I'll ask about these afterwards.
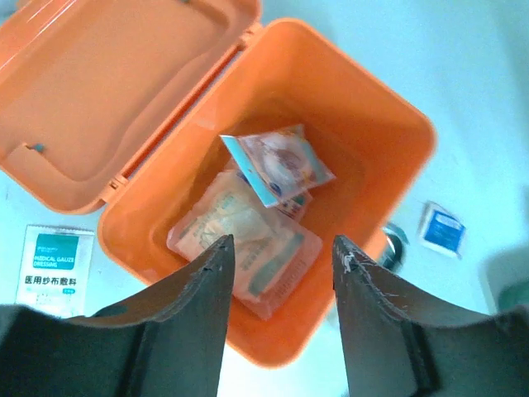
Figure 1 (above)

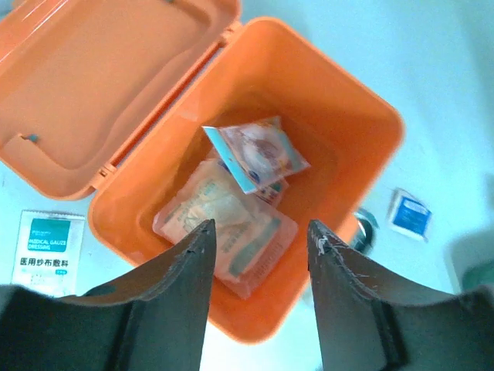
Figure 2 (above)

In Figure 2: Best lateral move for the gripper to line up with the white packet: left.
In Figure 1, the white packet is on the left.
